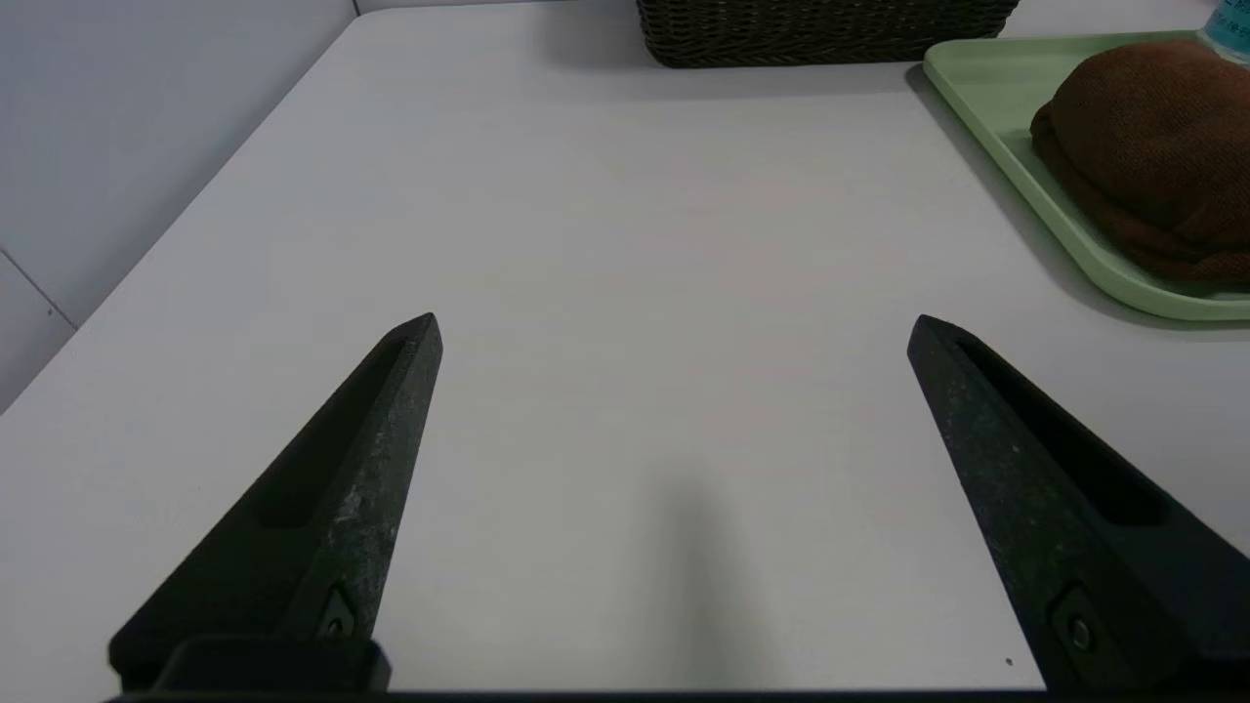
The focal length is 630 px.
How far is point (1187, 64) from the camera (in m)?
0.272
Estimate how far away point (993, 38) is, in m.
0.421
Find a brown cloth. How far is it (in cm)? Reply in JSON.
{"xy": [1144, 123], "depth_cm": 27.1}
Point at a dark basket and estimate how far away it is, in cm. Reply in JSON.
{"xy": [705, 32], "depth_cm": 41.0}
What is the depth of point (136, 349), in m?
0.265
